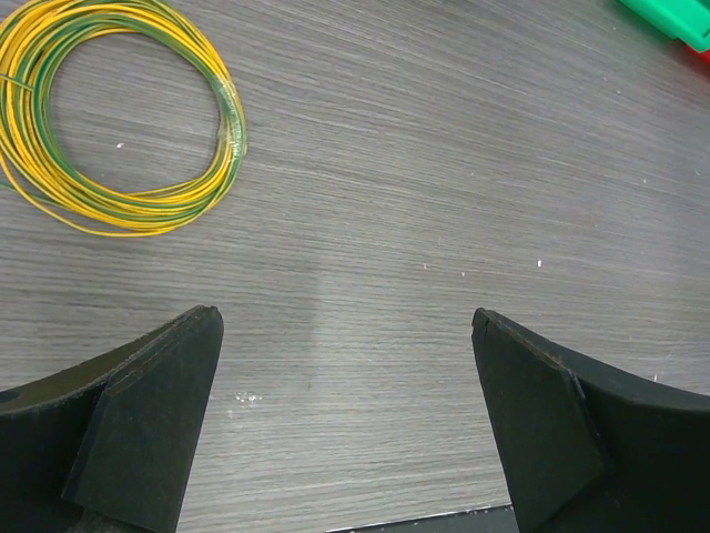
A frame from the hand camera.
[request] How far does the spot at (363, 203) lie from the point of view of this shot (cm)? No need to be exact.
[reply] Around 29cm.
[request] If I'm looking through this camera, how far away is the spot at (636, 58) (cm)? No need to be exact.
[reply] Around 43cm.
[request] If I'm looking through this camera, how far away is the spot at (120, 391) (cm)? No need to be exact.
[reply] Around 8cm.
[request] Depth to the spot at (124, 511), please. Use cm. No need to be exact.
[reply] Around 9cm.
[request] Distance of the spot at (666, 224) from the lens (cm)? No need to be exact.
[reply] Around 44cm.
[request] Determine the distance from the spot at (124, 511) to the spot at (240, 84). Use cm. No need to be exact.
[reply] Around 24cm.
